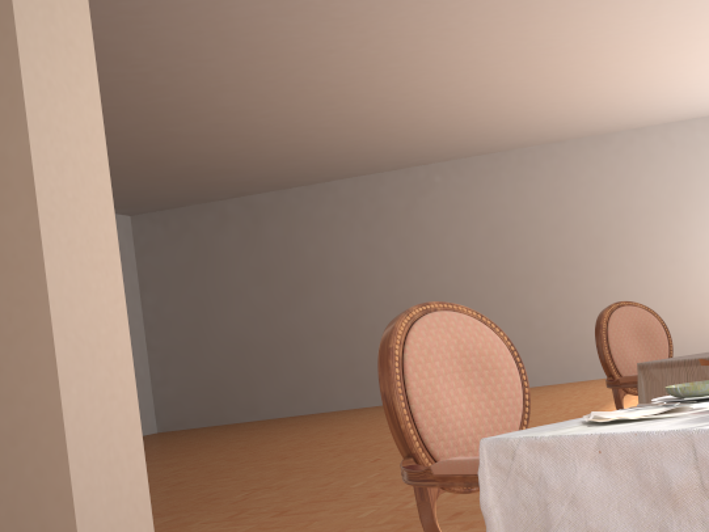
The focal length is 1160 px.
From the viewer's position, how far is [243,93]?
13435 millimetres

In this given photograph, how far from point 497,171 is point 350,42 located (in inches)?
321

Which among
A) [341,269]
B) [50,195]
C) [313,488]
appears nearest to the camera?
[50,195]

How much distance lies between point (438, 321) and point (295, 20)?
8.76 metres

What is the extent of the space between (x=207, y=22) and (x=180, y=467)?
4368 millimetres

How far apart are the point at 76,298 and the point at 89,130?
883 millimetres

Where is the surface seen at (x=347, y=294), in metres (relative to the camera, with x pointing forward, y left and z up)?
(20.35, 0.11, -0.49)

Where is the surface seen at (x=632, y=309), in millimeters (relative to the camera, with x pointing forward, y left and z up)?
(4951, -1202, -189)

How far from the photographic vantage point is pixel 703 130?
1848cm

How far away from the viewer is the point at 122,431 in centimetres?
569

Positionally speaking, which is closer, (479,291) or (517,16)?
(517,16)

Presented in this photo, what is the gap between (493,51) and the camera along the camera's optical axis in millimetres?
12820

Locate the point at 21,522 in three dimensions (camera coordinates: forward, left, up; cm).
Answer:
(530, 148, -115)

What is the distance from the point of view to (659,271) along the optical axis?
1861 cm

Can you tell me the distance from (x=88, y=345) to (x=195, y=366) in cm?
1587

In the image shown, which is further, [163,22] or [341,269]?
[341,269]

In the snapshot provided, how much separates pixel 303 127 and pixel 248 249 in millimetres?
5648

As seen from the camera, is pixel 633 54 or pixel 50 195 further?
pixel 633 54

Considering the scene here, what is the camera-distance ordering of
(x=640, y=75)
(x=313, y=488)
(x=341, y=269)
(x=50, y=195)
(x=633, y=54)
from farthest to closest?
(x=341, y=269) → (x=640, y=75) → (x=633, y=54) → (x=313, y=488) → (x=50, y=195)

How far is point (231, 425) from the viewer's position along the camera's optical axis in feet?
67.0

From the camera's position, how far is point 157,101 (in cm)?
1335

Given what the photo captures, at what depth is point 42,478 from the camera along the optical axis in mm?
5274

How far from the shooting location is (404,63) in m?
12.9
